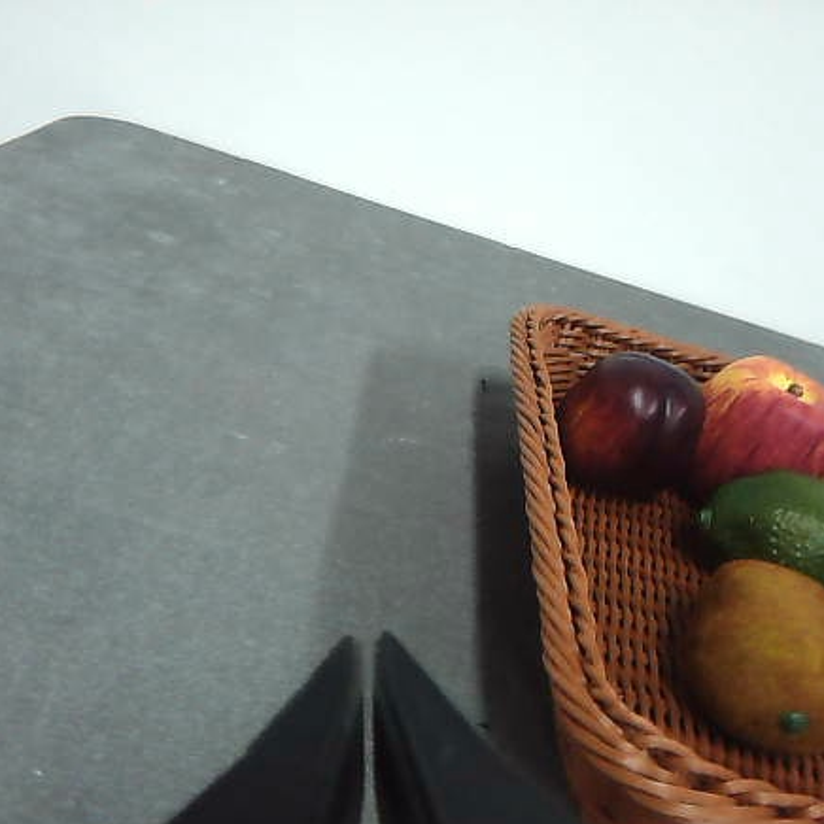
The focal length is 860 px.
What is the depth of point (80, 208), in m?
0.533
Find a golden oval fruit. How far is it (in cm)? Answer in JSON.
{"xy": [777, 654], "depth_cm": 26.5}
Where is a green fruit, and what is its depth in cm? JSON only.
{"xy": [807, 535], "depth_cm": 33.5}
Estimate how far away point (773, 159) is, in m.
0.684
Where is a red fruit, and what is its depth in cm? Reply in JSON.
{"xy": [773, 420], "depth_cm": 37.3}
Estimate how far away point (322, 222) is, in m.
0.649
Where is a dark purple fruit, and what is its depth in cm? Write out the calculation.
Pixel: (630, 420)
Opposite edges: (632, 352), (632, 494)
Size in the image = 494 - 352 = 142 px
Actual size ~ 6.3 cm
Depth = focal length * actual size / size in the image = 860 * 6.3 / 142 = 38.2 cm
